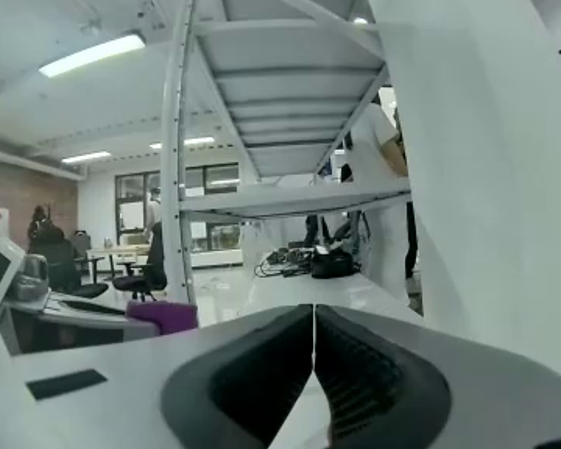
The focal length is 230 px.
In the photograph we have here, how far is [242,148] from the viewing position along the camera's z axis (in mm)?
1341

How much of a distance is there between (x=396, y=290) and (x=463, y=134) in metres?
1.243

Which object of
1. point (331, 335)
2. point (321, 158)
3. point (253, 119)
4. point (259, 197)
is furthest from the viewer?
point (321, 158)

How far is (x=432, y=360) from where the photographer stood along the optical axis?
0.060 metres

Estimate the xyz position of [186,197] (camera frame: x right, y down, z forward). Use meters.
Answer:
(-0.169, -0.045, 0.412)

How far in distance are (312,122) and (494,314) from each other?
1060 millimetres

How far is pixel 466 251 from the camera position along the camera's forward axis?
0.255m

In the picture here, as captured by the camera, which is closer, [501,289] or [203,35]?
[501,289]

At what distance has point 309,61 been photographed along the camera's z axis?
59.8 cm

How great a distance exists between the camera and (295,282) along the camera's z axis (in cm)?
126.6

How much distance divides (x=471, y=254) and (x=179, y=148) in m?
0.496

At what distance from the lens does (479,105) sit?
0.617ft

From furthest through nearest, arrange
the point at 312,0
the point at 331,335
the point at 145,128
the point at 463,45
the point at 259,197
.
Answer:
the point at 145,128 → the point at 312,0 → the point at 259,197 → the point at 463,45 → the point at 331,335

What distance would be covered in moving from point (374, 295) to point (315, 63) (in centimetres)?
89.3

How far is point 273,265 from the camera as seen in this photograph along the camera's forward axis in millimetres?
1690

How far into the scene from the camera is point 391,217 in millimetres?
1269

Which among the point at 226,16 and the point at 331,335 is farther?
the point at 226,16

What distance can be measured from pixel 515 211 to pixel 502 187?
2.9cm

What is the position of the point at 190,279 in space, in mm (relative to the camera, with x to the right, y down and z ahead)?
(-164, 103, 429)

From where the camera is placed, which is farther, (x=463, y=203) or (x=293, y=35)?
(x=293, y=35)

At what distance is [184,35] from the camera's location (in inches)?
15.26

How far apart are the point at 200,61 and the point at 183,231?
48.0cm

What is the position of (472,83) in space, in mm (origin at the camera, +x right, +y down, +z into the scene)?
(224, -161, 187)
